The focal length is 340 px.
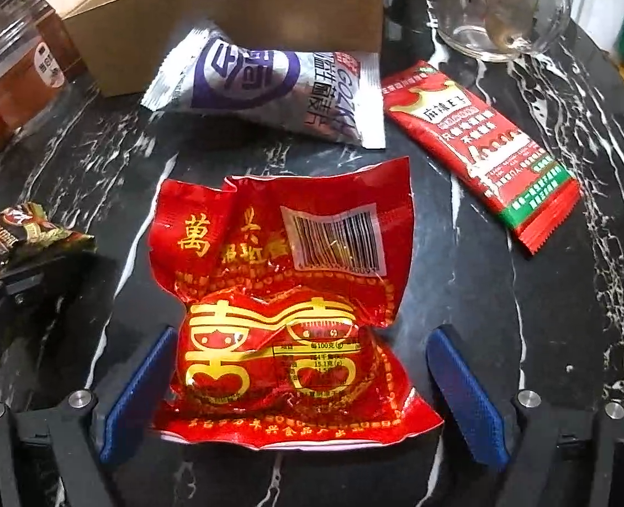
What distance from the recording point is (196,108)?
0.16 meters

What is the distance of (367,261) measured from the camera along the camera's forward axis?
0.10 meters

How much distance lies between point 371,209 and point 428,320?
0.06m

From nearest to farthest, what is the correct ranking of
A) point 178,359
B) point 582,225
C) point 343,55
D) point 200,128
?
point 178,359 < point 582,225 < point 343,55 < point 200,128

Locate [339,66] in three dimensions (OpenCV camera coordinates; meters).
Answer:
(0.015, -0.098, 0.159)

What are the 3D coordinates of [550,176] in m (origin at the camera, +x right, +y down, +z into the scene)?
(0.118, -0.036, 0.135)

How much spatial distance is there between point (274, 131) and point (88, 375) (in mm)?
161

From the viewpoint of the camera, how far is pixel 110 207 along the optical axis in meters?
0.17

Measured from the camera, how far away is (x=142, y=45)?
0.596 feet

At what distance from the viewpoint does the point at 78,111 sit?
0.24 meters

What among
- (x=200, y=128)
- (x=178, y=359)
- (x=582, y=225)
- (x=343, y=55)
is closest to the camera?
(x=178, y=359)

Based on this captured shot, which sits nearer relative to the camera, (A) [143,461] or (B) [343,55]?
(A) [143,461]

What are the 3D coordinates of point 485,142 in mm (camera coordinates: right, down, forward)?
(87, -54, 148)

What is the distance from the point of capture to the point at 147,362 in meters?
0.09

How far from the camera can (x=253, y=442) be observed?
0.297 ft

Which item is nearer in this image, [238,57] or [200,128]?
[238,57]

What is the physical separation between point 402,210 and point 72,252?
155 mm

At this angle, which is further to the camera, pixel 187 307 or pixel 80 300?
pixel 80 300

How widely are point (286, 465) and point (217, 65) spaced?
0.574 ft

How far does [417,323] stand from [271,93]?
0.12 metres

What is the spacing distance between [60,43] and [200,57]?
26.6 cm

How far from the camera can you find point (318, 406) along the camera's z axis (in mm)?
96

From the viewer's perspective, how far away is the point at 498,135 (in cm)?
15.0
